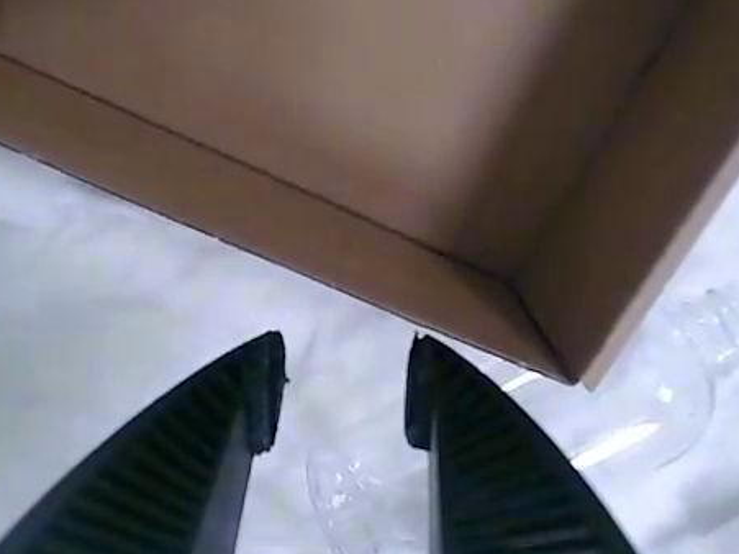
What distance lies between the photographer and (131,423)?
108mm

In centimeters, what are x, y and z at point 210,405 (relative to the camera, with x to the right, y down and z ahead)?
(-2.6, 2.1, 11.7)

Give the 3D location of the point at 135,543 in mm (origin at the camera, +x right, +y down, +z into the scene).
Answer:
(-28, 32, 87)

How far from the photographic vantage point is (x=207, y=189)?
160 mm

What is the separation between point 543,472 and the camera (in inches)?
4.01

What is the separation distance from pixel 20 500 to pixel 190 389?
0.130 m

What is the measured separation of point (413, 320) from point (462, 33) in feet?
0.247

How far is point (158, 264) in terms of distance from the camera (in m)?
0.194

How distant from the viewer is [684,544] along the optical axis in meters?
0.225

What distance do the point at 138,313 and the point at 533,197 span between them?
109 mm

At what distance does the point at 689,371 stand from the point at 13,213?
185mm

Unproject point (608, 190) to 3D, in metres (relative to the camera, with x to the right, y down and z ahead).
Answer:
(0.054, -0.020, 0.171)

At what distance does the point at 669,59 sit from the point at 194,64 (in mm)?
111

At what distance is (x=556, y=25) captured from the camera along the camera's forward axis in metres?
0.178

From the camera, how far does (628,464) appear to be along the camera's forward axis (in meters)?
0.216

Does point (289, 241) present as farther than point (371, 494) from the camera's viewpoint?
No

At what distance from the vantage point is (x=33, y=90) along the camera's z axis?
16.6cm

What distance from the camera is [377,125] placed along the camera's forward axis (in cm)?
18.4

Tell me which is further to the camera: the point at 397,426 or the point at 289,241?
the point at 397,426

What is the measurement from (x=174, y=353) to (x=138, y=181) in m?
0.070
